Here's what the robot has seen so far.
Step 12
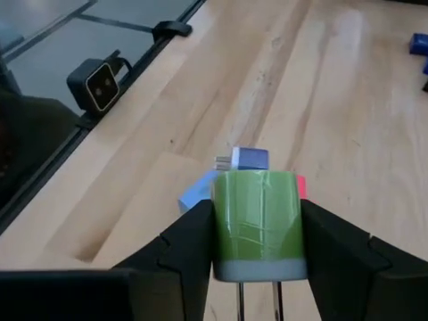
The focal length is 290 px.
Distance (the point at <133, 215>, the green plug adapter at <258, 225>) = 7.9 inches
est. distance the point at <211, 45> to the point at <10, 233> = 13.5 inches
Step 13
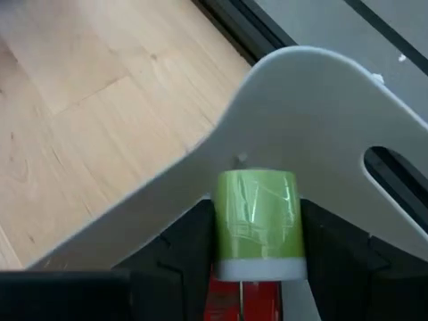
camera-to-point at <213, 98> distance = 6.4 inches
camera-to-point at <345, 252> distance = 2.6 inches
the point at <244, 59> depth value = 6.7 inches
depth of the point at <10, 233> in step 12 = 10.4 inches
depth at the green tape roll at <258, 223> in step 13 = 3.4 inches
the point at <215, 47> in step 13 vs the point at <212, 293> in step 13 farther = the point at <215, 47> in step 13
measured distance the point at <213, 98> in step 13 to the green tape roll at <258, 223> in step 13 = 3.7 inches
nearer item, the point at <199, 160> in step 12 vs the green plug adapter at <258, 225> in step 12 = the green plug adapter at <258, 225> in step 12
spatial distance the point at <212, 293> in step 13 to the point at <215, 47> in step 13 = 5.3 inches
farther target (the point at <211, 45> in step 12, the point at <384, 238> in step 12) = the point at <211, 45> in step 12
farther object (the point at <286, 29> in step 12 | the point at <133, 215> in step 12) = the point at <286, 29> in step 12
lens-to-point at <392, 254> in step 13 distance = 2.4 inches
